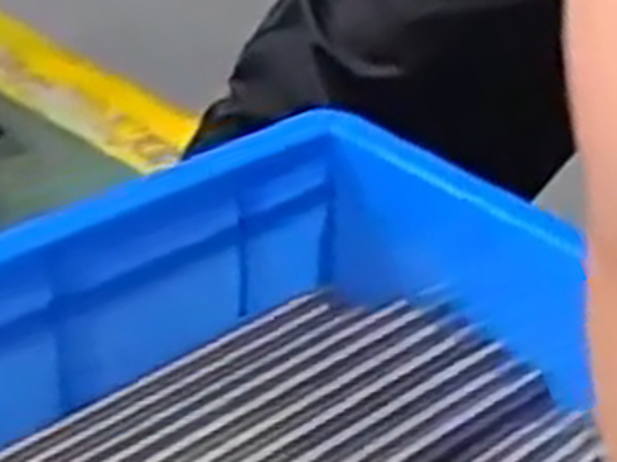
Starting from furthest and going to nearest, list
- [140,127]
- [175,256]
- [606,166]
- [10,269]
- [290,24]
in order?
[140,127] → [290,24] → [175,256] → [10,269] → [606,166]

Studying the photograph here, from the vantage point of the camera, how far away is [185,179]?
46.5cm

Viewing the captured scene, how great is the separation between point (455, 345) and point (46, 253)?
5.27 inches

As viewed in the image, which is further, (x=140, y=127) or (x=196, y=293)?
(x=140, y=127)

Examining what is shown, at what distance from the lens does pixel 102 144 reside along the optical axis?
1.25m

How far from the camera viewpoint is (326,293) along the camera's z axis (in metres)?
0.52

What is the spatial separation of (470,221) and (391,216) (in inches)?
1.28

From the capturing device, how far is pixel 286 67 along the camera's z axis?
64.1cm

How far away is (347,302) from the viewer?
1.690ft

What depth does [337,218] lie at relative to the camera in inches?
20.19

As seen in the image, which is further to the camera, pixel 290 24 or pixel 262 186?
pixel 290 24

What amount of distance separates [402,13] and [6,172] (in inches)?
27.11

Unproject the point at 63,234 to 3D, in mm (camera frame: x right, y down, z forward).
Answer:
(-73, 1, 433)

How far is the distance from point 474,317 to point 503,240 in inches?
1.11

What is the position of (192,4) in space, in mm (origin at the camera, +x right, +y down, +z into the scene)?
(-128, -251, 1618)

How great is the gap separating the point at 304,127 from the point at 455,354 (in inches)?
3.59

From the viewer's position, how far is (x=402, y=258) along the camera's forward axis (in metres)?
0.50

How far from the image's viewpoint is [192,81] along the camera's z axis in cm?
158.9

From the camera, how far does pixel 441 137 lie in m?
0.62

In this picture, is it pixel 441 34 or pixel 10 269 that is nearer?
pixel 10 269

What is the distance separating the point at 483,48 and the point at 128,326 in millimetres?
198

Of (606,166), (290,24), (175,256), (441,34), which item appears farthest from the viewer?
(290,24)

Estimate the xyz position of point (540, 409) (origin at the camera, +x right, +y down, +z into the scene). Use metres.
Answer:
(0.070, 0.054, 0.457)
